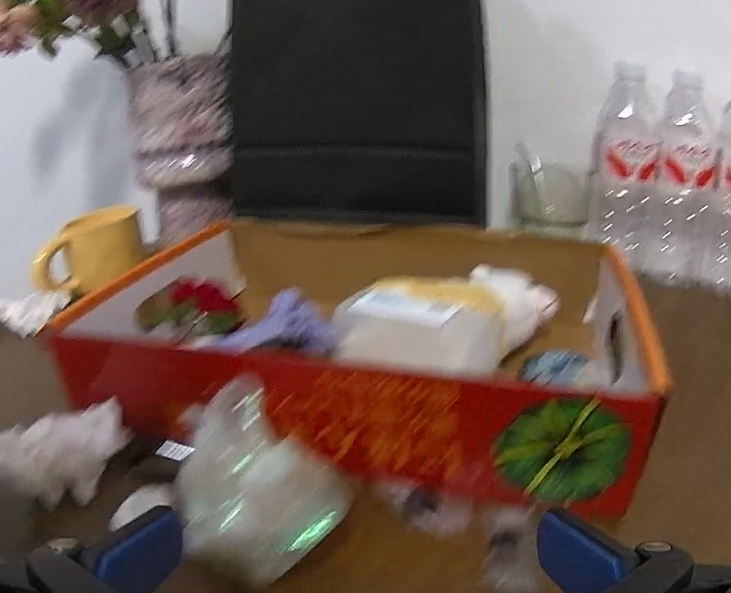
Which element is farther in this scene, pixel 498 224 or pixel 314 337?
pixel 498 224

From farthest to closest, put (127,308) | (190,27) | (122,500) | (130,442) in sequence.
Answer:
(190,27), (127,308), (130,442), (122,500)

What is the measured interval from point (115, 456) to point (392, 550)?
0.17 meters

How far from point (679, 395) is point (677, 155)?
0.27 m

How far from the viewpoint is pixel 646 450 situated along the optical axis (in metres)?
0.20

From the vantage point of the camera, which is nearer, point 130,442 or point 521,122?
point 130,442

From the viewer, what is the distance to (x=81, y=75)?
2.343 ft

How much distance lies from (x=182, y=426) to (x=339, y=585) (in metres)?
0.13

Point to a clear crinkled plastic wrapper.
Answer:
[256,492]

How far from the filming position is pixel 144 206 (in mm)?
757

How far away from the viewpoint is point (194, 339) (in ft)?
1.15

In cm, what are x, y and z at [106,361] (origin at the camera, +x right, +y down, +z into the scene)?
(-14.2, 3.2, 27.5)

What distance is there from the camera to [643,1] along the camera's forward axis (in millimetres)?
460

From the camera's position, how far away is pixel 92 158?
760mm

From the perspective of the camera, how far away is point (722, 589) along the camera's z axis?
2.65 inches

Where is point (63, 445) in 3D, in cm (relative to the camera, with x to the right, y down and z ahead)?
(-16.3, 7.5, 25.4)

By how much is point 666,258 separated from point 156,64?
1.895ft

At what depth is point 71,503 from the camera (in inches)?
9.77
